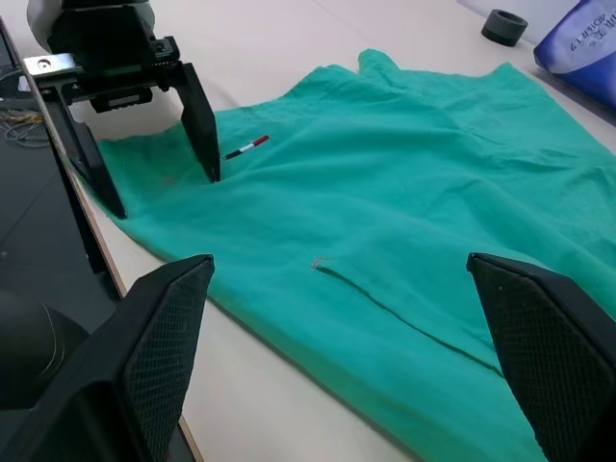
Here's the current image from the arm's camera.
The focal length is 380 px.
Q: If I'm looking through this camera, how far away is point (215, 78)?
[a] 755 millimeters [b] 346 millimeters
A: [b] 346 millimeters
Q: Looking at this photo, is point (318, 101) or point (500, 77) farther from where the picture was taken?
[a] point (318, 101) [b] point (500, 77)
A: [b] point (500, 77)
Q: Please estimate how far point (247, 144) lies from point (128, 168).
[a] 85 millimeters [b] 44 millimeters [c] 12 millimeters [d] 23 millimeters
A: [a] 85 millimeters
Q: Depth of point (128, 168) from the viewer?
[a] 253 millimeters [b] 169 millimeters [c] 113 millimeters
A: [a] 253 millimeters
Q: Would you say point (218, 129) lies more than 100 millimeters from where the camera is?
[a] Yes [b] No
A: [a] Yes
